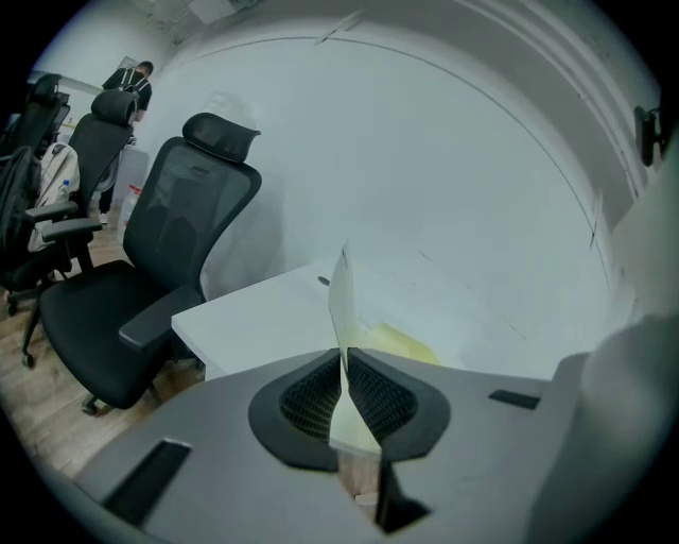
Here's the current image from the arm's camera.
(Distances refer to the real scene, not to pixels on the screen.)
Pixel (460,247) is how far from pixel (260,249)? around 99.0 centimeters
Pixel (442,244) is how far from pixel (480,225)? around 22.9 centimeters
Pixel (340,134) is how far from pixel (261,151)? around 43.7 centimeters
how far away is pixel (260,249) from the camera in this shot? around 78.1 centimeters
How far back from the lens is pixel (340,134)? around 64.4 centimeters
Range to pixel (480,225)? around 61.5 centimeters
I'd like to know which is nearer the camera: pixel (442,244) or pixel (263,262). pixel (442,244)
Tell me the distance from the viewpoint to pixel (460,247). around 64.5 centimeters
